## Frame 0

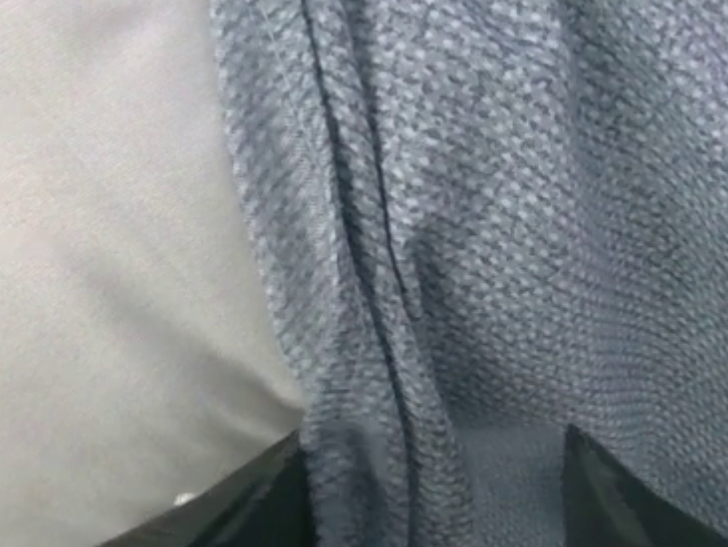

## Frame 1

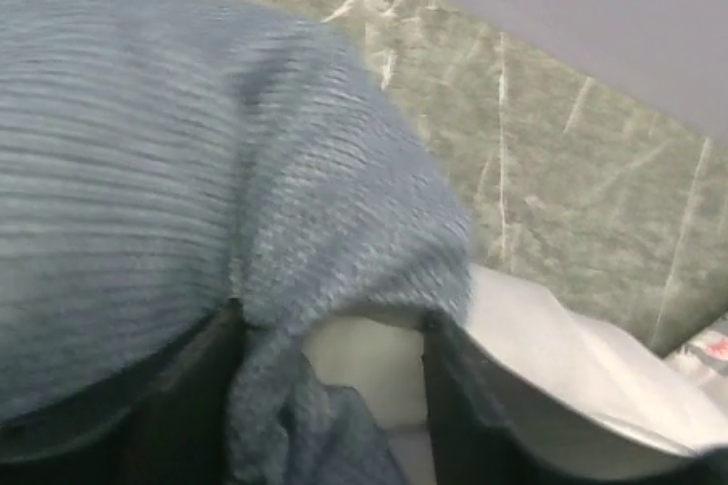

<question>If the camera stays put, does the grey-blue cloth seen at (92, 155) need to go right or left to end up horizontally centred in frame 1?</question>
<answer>right</answer>
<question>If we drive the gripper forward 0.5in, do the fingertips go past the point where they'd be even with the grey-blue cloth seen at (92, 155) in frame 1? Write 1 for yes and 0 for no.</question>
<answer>0</answer>
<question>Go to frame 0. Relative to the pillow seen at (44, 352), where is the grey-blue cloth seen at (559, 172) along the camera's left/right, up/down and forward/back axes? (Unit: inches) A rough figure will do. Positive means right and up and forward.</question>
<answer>(+3, +1, +0)</answer>
